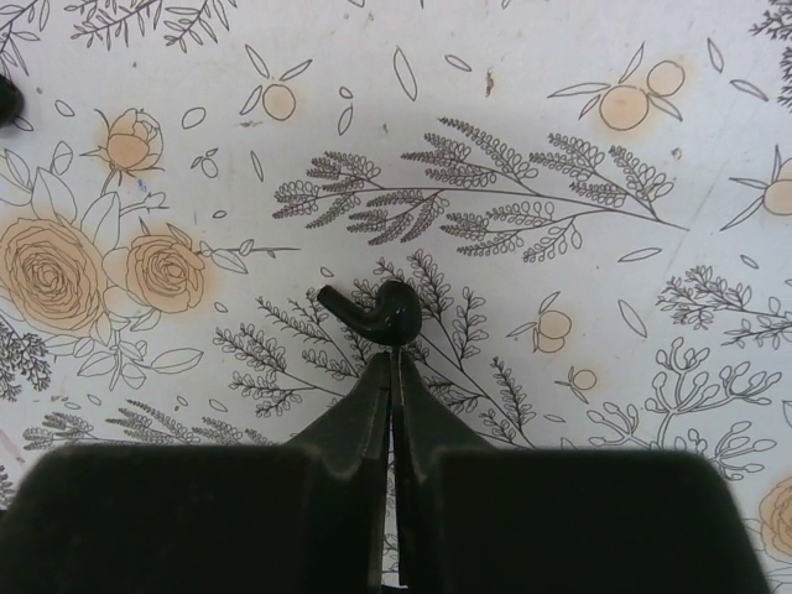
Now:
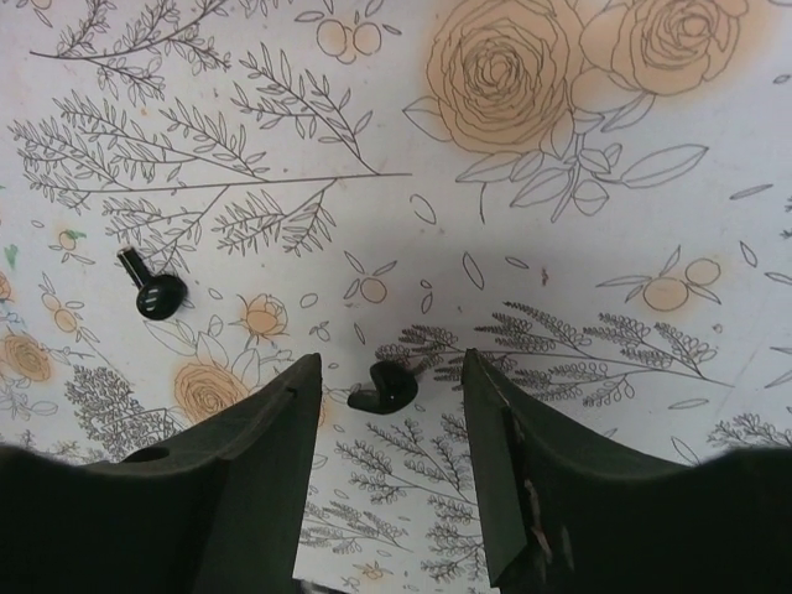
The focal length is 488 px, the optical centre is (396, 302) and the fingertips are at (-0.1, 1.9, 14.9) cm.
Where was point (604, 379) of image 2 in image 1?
[549, 224]
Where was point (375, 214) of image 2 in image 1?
out of view
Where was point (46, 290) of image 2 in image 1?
out of view
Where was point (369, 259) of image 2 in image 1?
[276, 56]
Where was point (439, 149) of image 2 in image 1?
out of view
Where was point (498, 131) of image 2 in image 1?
out of view
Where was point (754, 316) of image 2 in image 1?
[715, 137]
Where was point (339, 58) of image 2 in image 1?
out of view
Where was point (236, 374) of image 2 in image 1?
[87, 232]
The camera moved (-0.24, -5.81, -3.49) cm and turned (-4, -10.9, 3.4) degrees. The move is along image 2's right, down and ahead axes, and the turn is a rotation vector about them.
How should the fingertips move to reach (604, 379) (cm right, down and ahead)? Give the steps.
Same point in image 1: (549, 224)
Lens distortion: small
With the camera's turn undone = (549, 224) rotated by (4, 10.9, -3.4) degrees = (655, 168)
Disparity in y = 168 - 379 = -211 px
Pixels from centre = 168 - 302 = -134 px
Depth = (focal length * move down - pixels from centre * move ahead) / disparity = (488 * (-5.81) - (-134) * (-3.49)) / (-211) = (-2835.28 - 467.66) / (-211) = -3302.94 / (-211) = 15.7 cm
Right of the camera = (x - centre x) * depth / focal length = (604 - 396) * 15.7 / 488 = 6.7 cm
Down from the camera = (y - centre y) * depth / focal length = (379 - 302) * 15.7 / 488 = 2.5 cm
From the fingertips = (right, down, depth) - fingertips = (6.7, 2.5, 15.7) - (-0.1, 1.9, 14.9) = (6.8, 0.6, 0.8) cm
Would the fingertips close on that exact spot? no
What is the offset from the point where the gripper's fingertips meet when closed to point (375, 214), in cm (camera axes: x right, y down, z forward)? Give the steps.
Same point in image 1: out of view, so can't triangulate
Estimated depth ≈ 15.4 cm
Right of the camera = (x - centre x) * depth / focal length = (375 - 396) * 15.4 / 488 = -0.7 cm
Down from the camera = (y - centre y) * depth / focal length = (214 - 302) * 15.4 / 488 = -2.8 cm
From the fingertips = (right, down, depth) - fingertips = (-0.7, -2.8, 15.4) - (-0.1, 1.9, 14.9) = (-0.6, -4.7, 0.5) cm
Would the fingertips close on that exact spot? no
